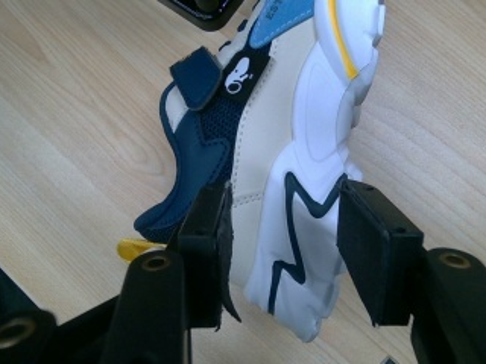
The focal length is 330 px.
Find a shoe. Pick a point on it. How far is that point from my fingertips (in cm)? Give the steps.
Where the fingertips would meet: at (285, 201), depth ≈ 11.2 cm
Shoe: at (263, 140), depth ≈ 13.5 cm
Ahead = object depth − fingertip depth = 13.5 − 11.2 = 2.3 cm
Right of the fingertips ≈ -0.7 cm
Down from the fingertips ≈ -2.3 cm
Total distance = √(ahead² + right² + down²) = √(2.3² + (-0.7)² + (-2.3)²) = 3.3 cm
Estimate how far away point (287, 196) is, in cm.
13.2
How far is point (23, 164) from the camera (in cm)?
22.2
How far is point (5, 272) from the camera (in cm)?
21.6
